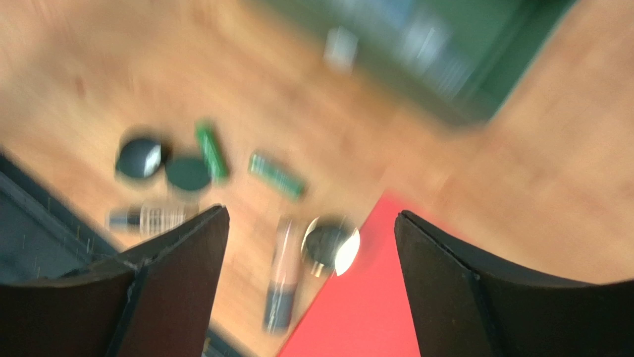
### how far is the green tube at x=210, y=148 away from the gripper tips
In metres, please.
0.261 metres

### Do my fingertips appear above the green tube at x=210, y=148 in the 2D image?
no

